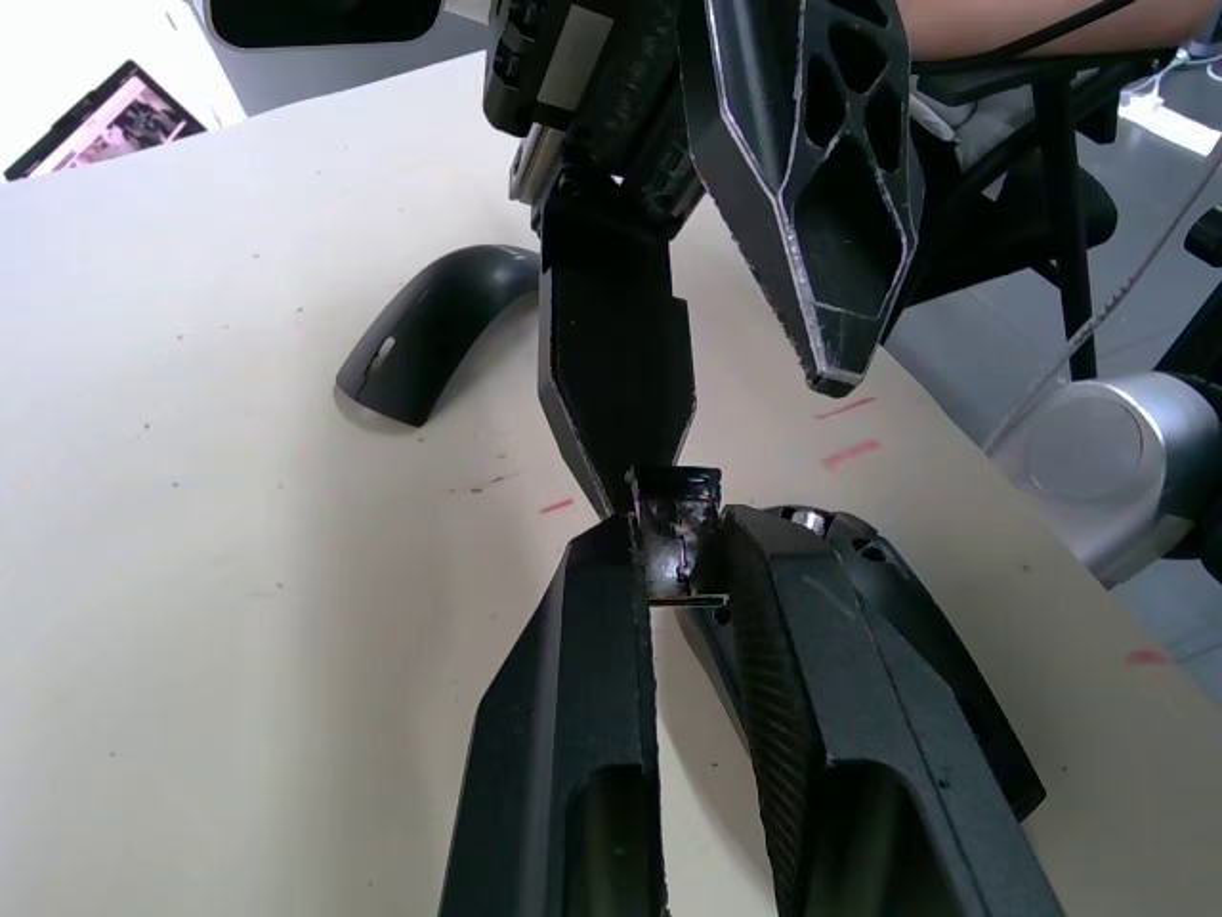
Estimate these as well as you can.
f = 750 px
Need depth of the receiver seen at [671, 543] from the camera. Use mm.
About 104mm
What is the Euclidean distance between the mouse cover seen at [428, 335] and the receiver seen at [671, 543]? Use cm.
About 22.5cm
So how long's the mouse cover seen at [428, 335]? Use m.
About 0.094m
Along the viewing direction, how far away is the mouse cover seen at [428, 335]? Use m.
About 0.304m
